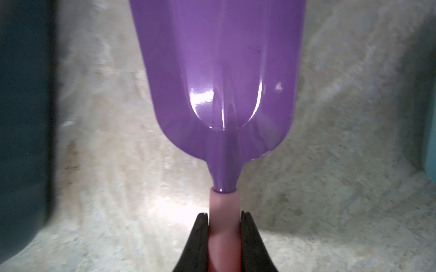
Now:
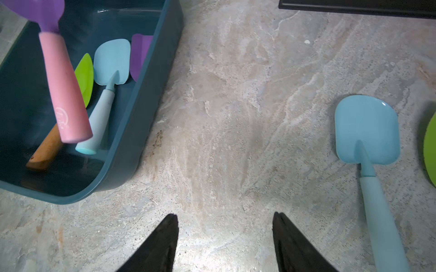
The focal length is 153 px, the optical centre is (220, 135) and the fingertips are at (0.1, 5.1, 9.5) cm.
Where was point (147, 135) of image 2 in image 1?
[48, 153]
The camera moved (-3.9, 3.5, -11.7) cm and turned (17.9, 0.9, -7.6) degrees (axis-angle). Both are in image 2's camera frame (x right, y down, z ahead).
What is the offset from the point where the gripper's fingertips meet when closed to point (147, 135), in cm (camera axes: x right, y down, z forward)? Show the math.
Same point in image 1: (48, 153)
Lens distortion: small
Corrected for the turn = (48, 153) rotated by (-17.9, -0.9, 7.6) degrees = (26, 179)
Disparity in x = 26 − 147 = -121 px
Pixels from centre = 26 − 220 = -194 px
Depth = (focal length × move right − pixels from centre × move ahead) ÷ disparity = (153 × (-3.9) − (-194) × (-11.7)) ÷ (-121) = (-596.7 − 2269.8) ÷ (-121) = -2866.5 ÷ (-121) = 23.7 cm
Right of the camera = (x − centre x) × depth ÷ focal length = (147 − 220) × 23.7 ÷ 153 = -11.3 cm
Down from the camera = (y − centre y) × depth ÷ focal length = (135 − 135) × 23.7 ÷ 153 = 0.0 cm
Offset = (right, down, depth) − fingertips = (-11.3, 0.0, 23.7) − (0.1, 5.1, 9.5) = (-11.4, -5.1, 14.2) cm
If I closed now, would that point be between the fingertips? no
